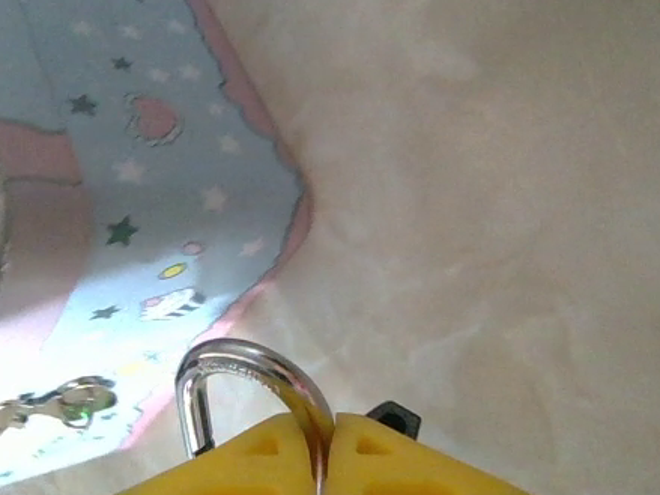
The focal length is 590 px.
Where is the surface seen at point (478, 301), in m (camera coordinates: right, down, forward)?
(0.030, 0.011, 0.119)

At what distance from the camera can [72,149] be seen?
0.379 ft

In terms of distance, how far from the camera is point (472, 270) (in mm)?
120

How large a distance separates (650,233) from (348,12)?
0.084m

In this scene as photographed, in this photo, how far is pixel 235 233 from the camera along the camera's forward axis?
142 mm

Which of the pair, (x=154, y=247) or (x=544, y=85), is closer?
(x=544, y=85)

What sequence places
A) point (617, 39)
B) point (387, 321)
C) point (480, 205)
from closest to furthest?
point (617, 39), point (480, 205), point (387, 321)

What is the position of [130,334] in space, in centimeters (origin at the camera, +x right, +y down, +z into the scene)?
(-5.2, 2.3, 15.3)

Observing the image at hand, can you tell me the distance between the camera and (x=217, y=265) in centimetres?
14.7

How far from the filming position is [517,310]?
11.3 cm

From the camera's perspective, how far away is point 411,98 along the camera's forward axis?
0.127 metres

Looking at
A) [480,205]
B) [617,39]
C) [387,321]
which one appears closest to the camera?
[617,39]

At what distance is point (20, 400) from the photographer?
0.504 ft

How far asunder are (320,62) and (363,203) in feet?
0.124

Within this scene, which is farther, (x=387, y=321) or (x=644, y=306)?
(x=387, y=321)

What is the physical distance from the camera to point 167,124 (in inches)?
5.30

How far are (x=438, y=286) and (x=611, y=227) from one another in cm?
3.8

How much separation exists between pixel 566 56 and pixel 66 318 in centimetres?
11.5

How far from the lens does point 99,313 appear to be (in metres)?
0.136

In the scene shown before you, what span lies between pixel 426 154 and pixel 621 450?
0.066 metres

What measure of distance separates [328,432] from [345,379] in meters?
0.064

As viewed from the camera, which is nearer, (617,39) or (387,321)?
(617,39)

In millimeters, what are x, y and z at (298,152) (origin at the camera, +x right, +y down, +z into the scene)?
(-8, -25, 156)
